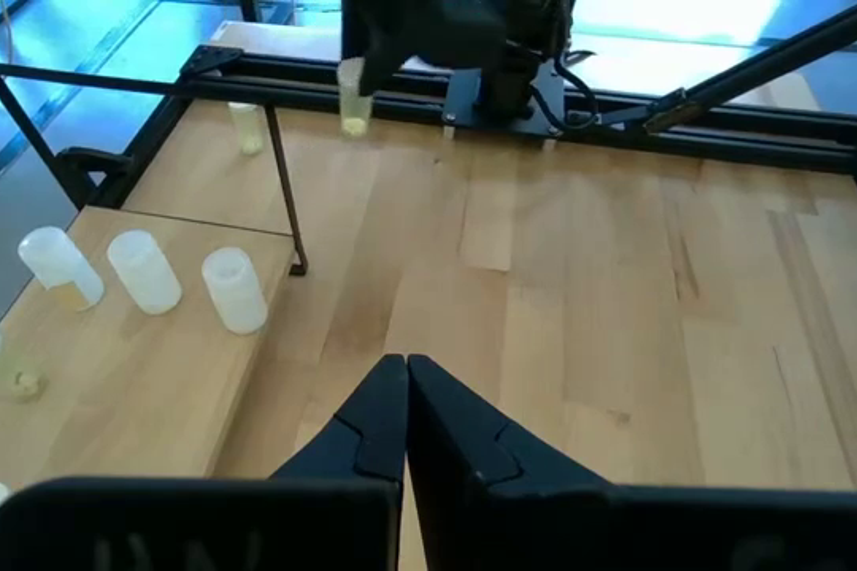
Query: Want the bottle at (62,270) closer to the image centre? Push it from which side, left or right?
Result: left
Query: Moving sideways at a steady speed, the bottle at (62,270) would exit the picture quickest by heading which way, right or left?
Result: left
